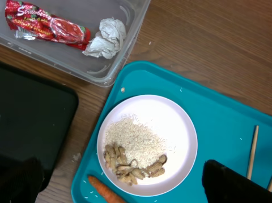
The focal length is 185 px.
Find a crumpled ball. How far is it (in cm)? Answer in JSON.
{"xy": [106, 39], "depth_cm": 30.4}
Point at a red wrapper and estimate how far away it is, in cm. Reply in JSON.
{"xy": [46, 25], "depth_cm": 31.1}
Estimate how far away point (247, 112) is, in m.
0.370
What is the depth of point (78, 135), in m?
0.345
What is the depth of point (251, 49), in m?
0.384
